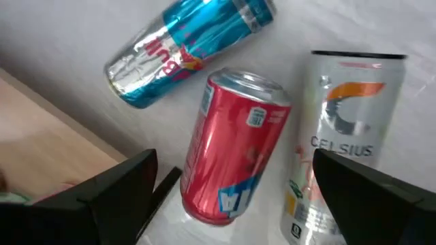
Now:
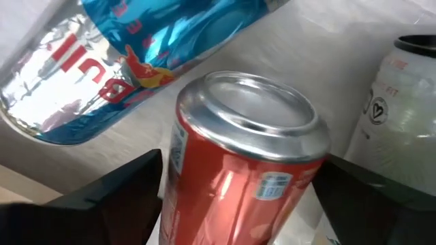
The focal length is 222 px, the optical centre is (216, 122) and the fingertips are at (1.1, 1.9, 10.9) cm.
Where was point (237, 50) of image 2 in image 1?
[242, 57]
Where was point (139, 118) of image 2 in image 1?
[174, 104]
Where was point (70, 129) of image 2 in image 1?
[141, 92]
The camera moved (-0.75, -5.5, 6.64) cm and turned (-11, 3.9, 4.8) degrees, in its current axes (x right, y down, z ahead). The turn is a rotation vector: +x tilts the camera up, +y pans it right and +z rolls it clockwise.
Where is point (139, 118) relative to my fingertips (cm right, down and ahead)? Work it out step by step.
In image 1: (174, 104)
Lens distortion: small
With the camera's turn undone = (174, 104) rotated by (11, -3.9, -4.8) degrees = (153, 64)
Parallax in y = 64 - 118 = -54 px
Pixels from centre = 64 - 122 = -58 px
Depth = (focal length * move down - pixels from centre * move ahead) / parallax = (222 * (-5.5) - (-58) * 6.64) / (-54) = (-1221 - (-385.12)) / (-54) = -835.88 / (-54) = 15.5 cm
Right of the camera = (x - centre x) * depth / focal length = (139 - 216) * 15.5 / 222 = -5.4 cm
Down from the camera = (y - centre y) * depth / focal length = (118 - 122) * 15.5 / 222 = -0.3 cm
From the fingertips = (right, down, depth) - fingertips = (-5.4, -0.3, 15.5) - (1.1, 1.9, 10.9) = (-6.5, -2.2, 4.6) cm
Between the fingers? no
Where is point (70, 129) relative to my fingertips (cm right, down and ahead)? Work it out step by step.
In image 1: (141, 92)
Lens distortion: small
With the camera's turn undone = (141, 92) rotated by (11, -3.9, -4.8) degrees = (116, 53)
Parallax in y = 53 - 129 = -76 px
Pixels from centre = 53 - 122 = -69 px
Depth = (focal length * move down - pixels from centre * move ahead) / parallax = (222 * (-5.5) - (-69) * 6.64) / (-76) = (-1221 - (-458.16)) / (-76) = -762.84 / (-76) = 10.0 cm
Right of the camera = (x - centre x) * depth / focal length = (70 - 216) * 10.0 / 222 = -6.6 cm
Down from the camera = (y - centre y) * depth / focal length = (129 - 122) * 10.0 / 222 = 0.3 cm
From the fingertips = (right, down, depth) - fingertips = (-6.6, 0.3, 10.0) - (1.1, 1.9, 10.9) = (-7.7, -1.6, -0.9) cm
Between the fingers? no
